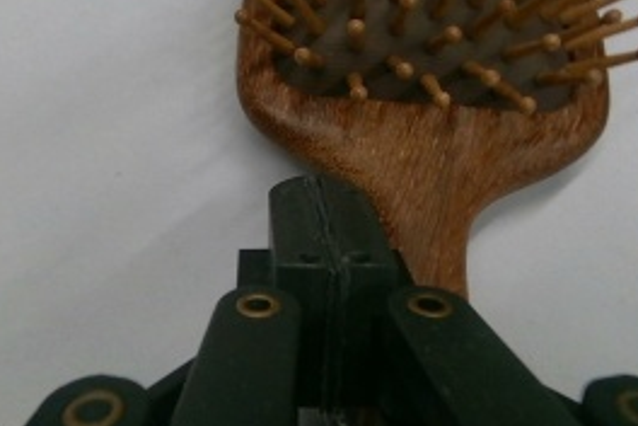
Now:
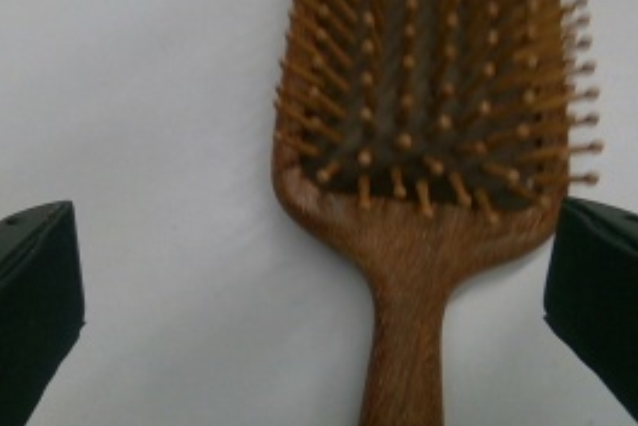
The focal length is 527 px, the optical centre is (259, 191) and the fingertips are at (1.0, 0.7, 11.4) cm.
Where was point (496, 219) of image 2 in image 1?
[525, 120]
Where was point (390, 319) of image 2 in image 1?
[399, 248]
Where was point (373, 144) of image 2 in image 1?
[362, 24]
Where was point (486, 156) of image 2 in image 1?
[510, 38]
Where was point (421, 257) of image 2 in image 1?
[434, 169]
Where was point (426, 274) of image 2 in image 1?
[442, 189]
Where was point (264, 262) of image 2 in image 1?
[229, 204]
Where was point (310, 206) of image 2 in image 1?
[286, 115]
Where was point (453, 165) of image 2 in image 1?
[467, 52]
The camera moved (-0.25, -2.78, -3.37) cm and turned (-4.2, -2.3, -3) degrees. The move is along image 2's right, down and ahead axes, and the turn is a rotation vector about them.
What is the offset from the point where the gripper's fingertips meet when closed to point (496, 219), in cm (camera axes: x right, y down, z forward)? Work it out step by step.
Same point in image 1: (525, 120)
Lens distortion: small
Corrected for the turn = (525, 120) rotated by (4.2, 2.3, 3) degrees = (560, 93)
Parallax in y = 93 - 219 = -126 px
Pixels from centre = 93 - 191 = -98 px
Depth = (focal length · move down - pixels from centre · move ahead) / parallax = (527 · (-2.78) - (-98) · (-3.37)) / (-126) = (-1465.06 - 330.26) / (-126) = -1795.32 / (-126) = 14.2 cm
Right of the camera = (x - centre x) · depth / focal length = (496 - 259) · 14.2 / 527 = 6.4 cm
Down from the camera = (y - centre y) · depth / focal length = (219 - 191) · 14.2 / 527 = 0.8 cm
From the fingertips = (right, down, depth) - fingertips = (6.4, 0.8, 14.2) - (1.0, 0.7, 11.4) = (5.4, 0.1, 2.8) cm
Between the fingers? no
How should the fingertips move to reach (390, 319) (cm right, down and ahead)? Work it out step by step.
Same point in image 1: (399, 248)
Lens distortion: small
Corrected for the turn = (399, 248) rotated by (4.2, 2.3, 3) degrees = (419, 217)
Parallax in y = 217 - 319 = -102 px
Pixels from centre = 217 - 191 = 26 px
Depth = (focal length · move down - pixels from centre · move ahead) / parallax = (527 · (-2.78) - 26 · (-3.37)) / (-102) = (-1465.06 - (-87.62)) / (-102) = -1377.44 / (-102) = 13.5 cm
Right of the camera = (x - centre x) · depth / focal length = (390 - 259) · 13.5 / 527 = 3.4 cm
Down from the camera = (y - centre y) · depth / focal length = (319 - 191) · 13.5 / 527 = 3.3 cm
From the fingertips = (right, down, depth) - fingertips = (3.4, 3.3, 13.5) - (1.0, 0.7, 11.4) = (2.4, 2.6, 2.1) cm
Between the fingers? no
